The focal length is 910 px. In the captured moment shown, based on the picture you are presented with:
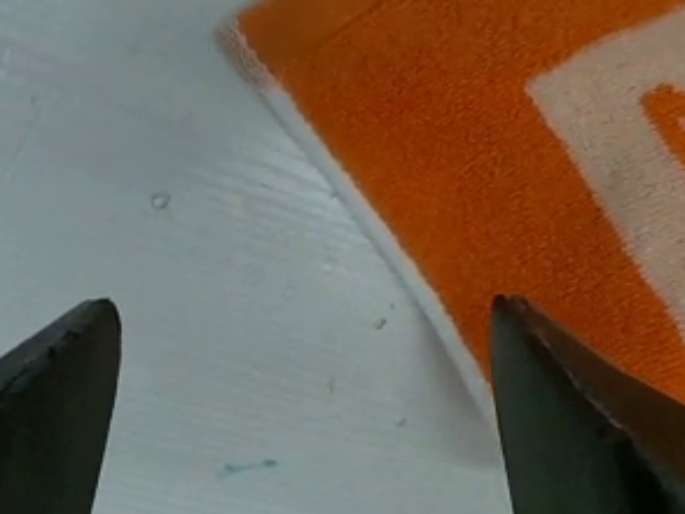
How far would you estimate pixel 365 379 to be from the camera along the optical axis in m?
0.24

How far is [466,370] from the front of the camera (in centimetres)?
24.2

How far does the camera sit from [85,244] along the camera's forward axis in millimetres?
212

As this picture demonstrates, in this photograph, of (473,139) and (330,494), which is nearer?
(473,139)

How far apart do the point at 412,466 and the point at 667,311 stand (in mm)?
83

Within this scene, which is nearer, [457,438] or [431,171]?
[431,171]

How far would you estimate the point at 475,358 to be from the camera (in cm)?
23.8

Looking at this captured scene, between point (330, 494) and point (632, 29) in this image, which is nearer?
point (632, 29)

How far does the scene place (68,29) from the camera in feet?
0.62

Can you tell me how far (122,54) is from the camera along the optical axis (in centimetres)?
19.4

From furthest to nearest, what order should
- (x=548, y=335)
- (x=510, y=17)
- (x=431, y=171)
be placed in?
1. (x=431, y=171)
2. (x=510, y=17)
3. (x=548, y=335)

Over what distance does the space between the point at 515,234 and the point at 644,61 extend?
51 mm

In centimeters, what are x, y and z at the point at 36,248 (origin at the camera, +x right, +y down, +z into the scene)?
(-7.0, -0.2, 21.0)

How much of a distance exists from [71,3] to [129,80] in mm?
20

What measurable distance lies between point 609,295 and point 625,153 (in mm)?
35

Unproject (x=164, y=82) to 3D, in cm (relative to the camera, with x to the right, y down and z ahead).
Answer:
(-3.9, -3.8, 19.8)

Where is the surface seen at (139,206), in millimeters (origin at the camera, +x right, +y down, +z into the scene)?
(-47, -12, 210)

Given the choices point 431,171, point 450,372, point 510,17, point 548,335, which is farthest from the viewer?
point 450,372

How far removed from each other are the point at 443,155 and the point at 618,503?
0.14 metres

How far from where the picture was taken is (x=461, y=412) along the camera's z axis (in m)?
0.25

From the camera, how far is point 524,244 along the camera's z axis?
222 millimetres

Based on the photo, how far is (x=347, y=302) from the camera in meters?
0.23
